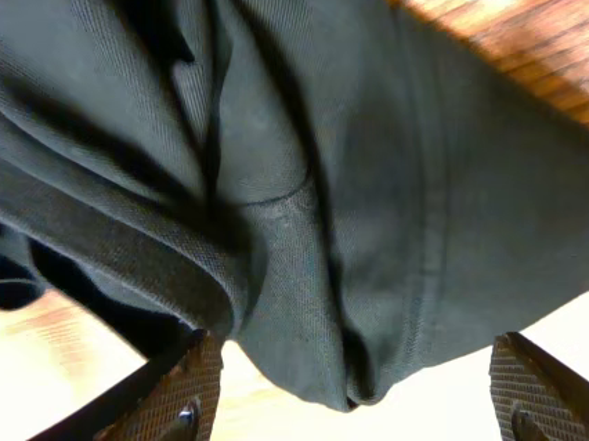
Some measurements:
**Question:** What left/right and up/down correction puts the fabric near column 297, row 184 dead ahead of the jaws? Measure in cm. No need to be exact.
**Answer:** 2 centimeters left and 1 centimeter up.

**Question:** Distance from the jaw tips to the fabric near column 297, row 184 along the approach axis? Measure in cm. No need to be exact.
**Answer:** About 6 centimeters.

